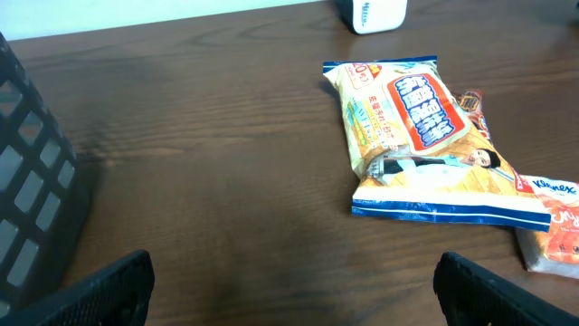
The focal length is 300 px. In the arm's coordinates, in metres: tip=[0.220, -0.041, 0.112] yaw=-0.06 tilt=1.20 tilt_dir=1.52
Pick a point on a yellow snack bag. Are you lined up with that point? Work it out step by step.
Yellow snack bag: at (435, 173)
Where the gripper would land, going straight down: below the image
Error right in the image: about 0.101 m
Error up in the image: about 0.097 m
Image right, in the arm's axes = (cos(yaw), sin(yaw)) = (cos(-0.06), sin(-0.06)) = (0.998, -0.060)
Image up, in the arm's axes = (-sin(yaw), cos(yaw)) = (0.060, 0.998)
Move = error right * image right + error up * image up = 0.101 * (0.998, -0.060) + 0.097 * (0.060, 0.998) = (0.107, 0.091) m
Target = tip + move = (0.220, -0.041) + (0.107, 0.091) = (0.327, 0.050) m
Distance to move = sqrt(0.107^2 + 0.091^2) = 0.140 m
Lined up (within 0.02 m)? 0.140 >= 0.02, so no
